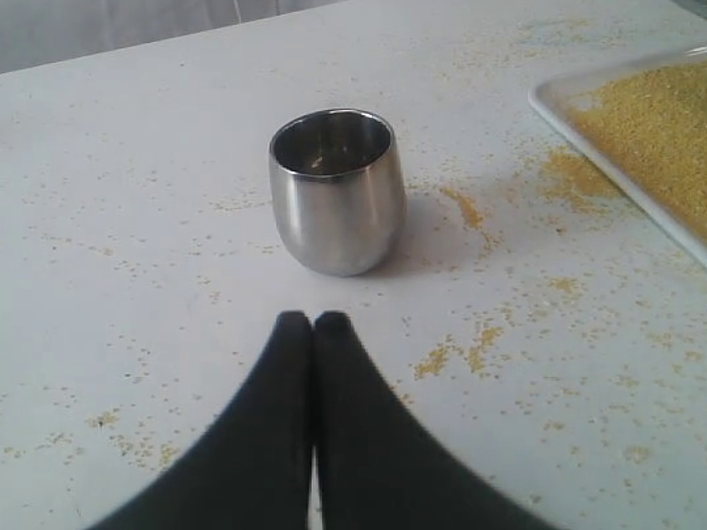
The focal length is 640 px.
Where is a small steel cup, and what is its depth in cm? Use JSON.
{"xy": [314, 147], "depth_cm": 36.3}
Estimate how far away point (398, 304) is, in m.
0.33
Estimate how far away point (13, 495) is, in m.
0.27
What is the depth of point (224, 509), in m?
0.06
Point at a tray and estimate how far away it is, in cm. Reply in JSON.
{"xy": [547, 97], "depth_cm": 48.2}
